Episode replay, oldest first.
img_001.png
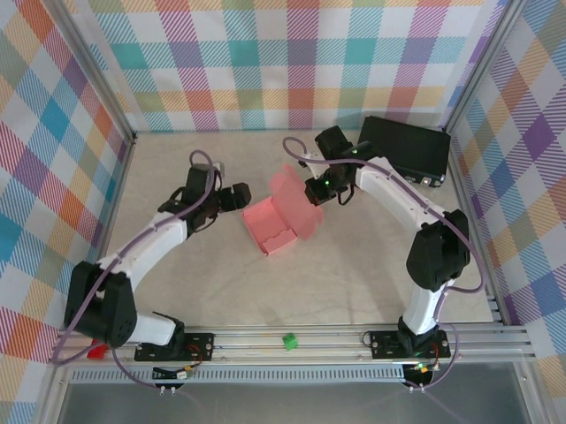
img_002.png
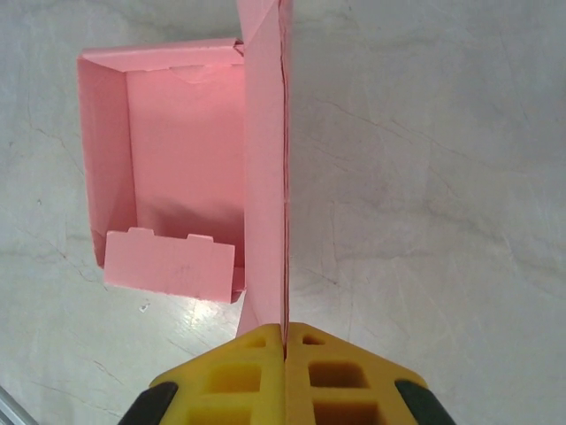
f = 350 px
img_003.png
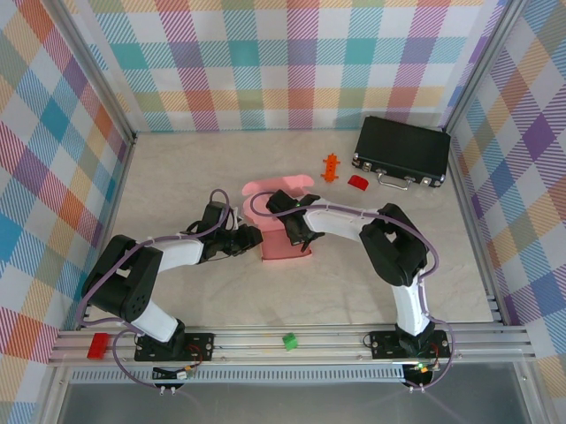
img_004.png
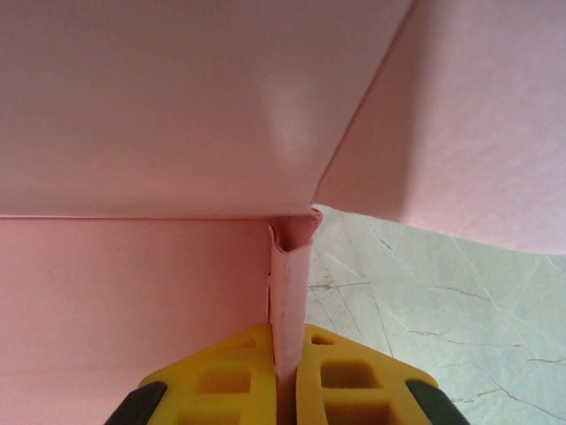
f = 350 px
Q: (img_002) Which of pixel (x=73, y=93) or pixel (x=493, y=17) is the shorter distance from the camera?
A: pixel (x=493, y=17)
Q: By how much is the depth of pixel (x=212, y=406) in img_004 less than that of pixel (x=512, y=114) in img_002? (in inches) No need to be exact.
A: 6 inches
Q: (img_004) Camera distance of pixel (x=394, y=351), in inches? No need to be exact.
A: 5 inches
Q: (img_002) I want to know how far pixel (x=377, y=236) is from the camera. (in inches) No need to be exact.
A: 9 inches
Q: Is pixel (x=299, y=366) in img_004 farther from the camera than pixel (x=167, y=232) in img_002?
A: no
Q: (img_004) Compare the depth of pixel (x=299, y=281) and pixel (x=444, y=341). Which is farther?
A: pixel (x=444, y=341)
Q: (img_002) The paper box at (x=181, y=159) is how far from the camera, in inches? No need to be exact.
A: 10 inches
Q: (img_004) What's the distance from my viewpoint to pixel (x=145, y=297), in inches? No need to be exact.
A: 4 inches
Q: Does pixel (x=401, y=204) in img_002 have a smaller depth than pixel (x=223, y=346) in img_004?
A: no
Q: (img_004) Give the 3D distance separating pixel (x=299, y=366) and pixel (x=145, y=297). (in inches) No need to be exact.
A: 2 inches
